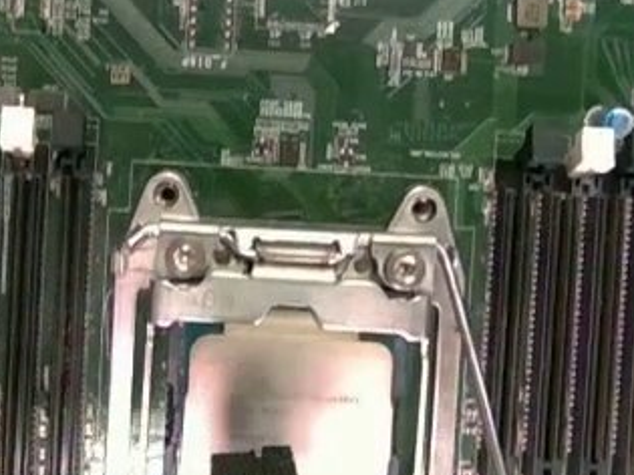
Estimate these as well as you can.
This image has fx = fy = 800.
camera range to the cpu cover located at column 129, row 353 - 17.1 centimetres.
camera depth of the loose locking lever located at column 482, row 393 - 18.3 centimetres.
direct distance the loose locking lever located at column 482, row 393–the spot at column 240, row 240 - 6.3 centimetres.
